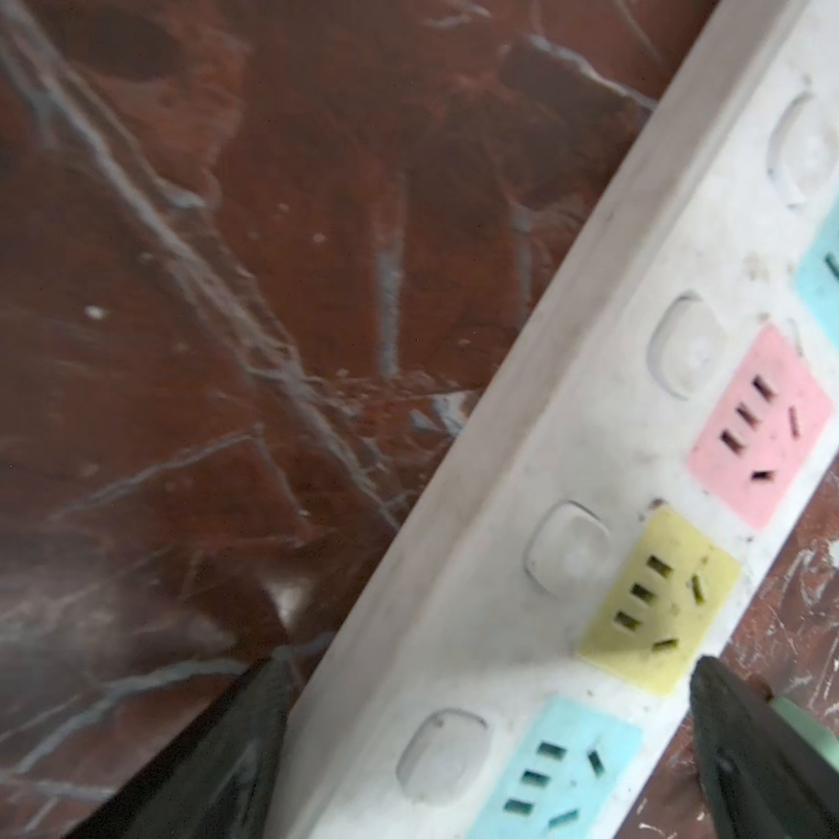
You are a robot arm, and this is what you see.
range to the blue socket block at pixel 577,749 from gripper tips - 26mm
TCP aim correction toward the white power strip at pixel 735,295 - right by 49mm, up by 66mm
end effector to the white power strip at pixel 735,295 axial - 30mm
